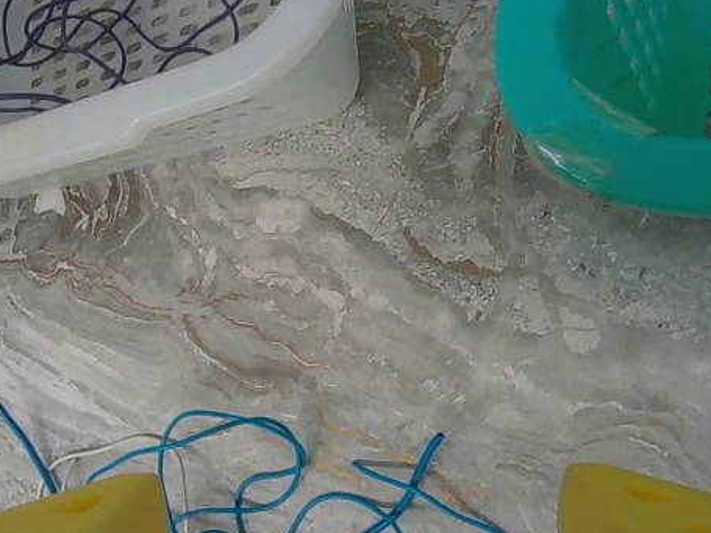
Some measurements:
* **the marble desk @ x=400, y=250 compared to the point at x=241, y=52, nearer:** the point at x=241, y=52
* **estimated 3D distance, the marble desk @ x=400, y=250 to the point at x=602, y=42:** 11.1 centimetres
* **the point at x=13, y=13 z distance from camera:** 32.1 centimetres
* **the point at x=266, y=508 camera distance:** 23.5 centimetres
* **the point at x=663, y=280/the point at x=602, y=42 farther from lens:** the point at x=663, y=280
